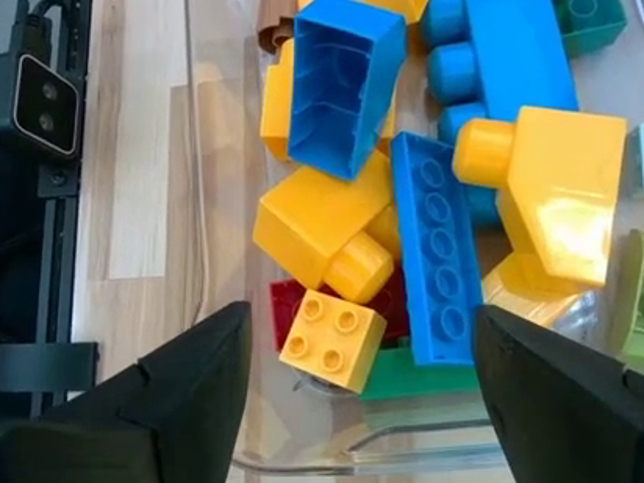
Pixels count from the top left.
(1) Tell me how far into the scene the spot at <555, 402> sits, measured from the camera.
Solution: 76 millimeters.
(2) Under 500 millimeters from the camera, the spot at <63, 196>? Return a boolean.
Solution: True
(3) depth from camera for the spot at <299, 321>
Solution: 210 millimeters.
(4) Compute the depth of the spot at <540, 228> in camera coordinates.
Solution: 180 millimeters.
